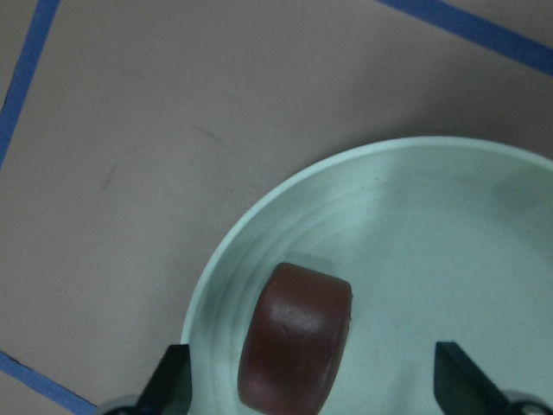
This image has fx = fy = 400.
Compute the up-down displacement of the pale green plate at (x=435, y=225) from the gripper's pointing axis in the gripper's own frame. A rough figure will do.
Up 5 centimetres.
The pale green plate at (x=435, y=225), left of the hand or right of it?
Right.
After a 3 centimetres push forward along its pointing axis, is the end effector still shy of the pale green plate at (x=435, y=225)? (yes/no)
No.
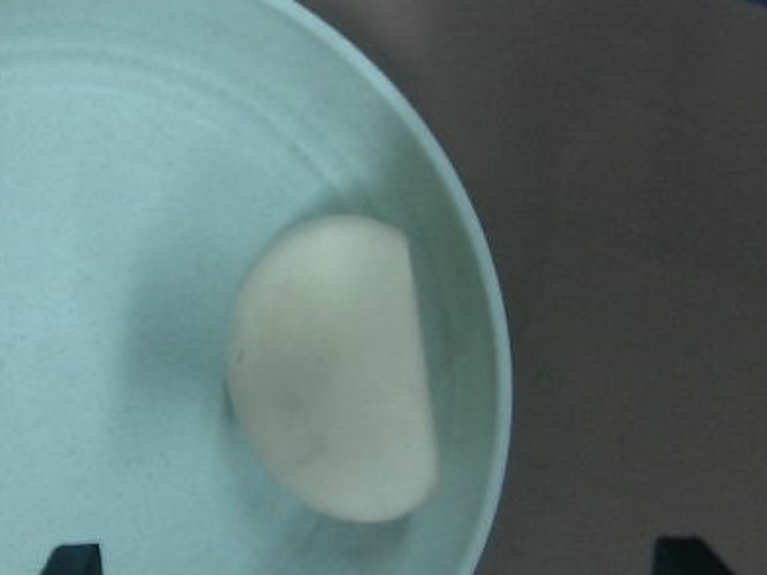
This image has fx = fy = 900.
Compute the up-down displacement of the pale green plate at (x=84, y=119) from the gripper's pointing axis in the gripper's own frame. A rough figure will do.
Up 8 centimetres.
The pale green plate at (x=84, y=119), left of the hand or right of it?
Left.
After a 3 centimetres push forward along its pointing axis, is the end effector still shy of the pale green plate at (x=84, y=119)? (yes/no)
Yes.
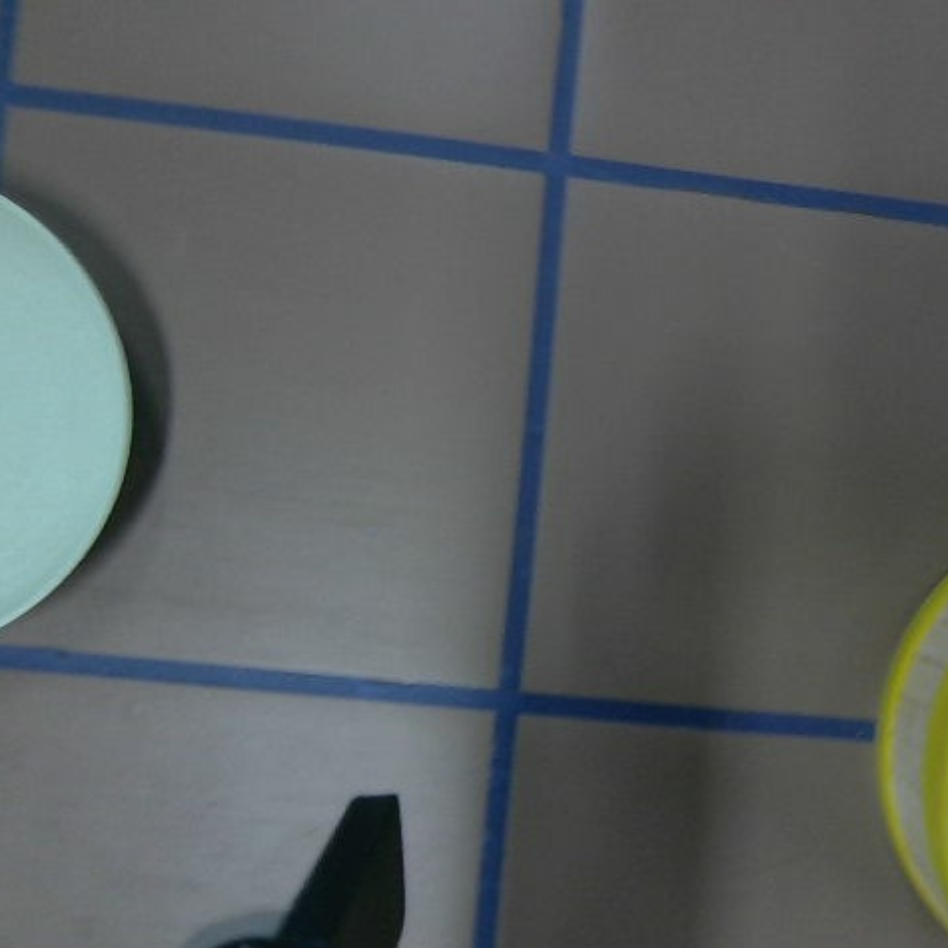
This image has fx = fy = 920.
Compute the up-down displacement of the pale green plate at (x=44, y=360) from the gripper's pointing axis in the gripper's own frame. A rough figure will do.
Up 8 centimetres.
The pale green plate at (x=44, y=360), left of the hand or right of it?
Left.
After a 20 centimetres push forward along its pointing axis, is the end effector still shy of the pale green plate at (x=44, y=360)? (yes/no)
Yes.
